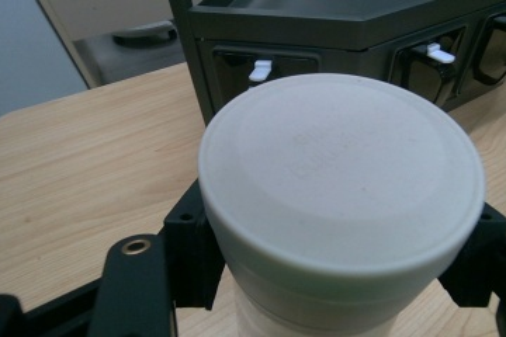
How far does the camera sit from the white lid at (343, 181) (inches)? Depth: 2.4 in.
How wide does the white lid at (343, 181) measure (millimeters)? The white lid at (343, 181): about 58 mm.
